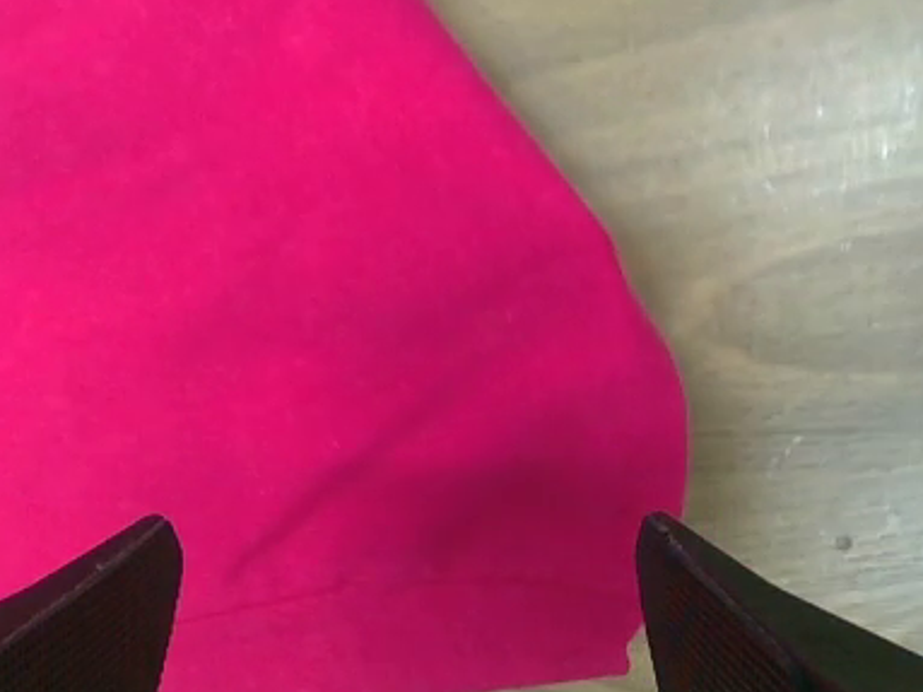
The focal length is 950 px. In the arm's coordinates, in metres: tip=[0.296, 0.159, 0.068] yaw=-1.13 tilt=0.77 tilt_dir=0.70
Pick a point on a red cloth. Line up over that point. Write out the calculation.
Red cloth: pixel (100, 203)
Where the gripper would land: (470, 474)
Error right in the image ≈ -0.081 m
Error up in the image ≈ 0.058 m
Image right, in the arm's axes = (cos(yaw), sin(yaw)) = (cos(-1.13), sin(-1.13)) = (0.427, -0.904)
Image up, in the arm's axes = (-sin(yaw), cos(yaw)) = (0.904, 0.427)
Move = error right × image right + error up × image up = -0.081 × (0.427, -0.904) + 0.058 × (0.904, 0.427) = (0.018, 0.098) m
Target = tip + move = (0.296, 0.159) + (0.018, 0.098) = (0.314, 0.257) m
Length of the move = √(0.018² + 0.098²) = 0.100 m
Already lined up (within 0.02 m)? 0.100 ≥ 0.02, so no
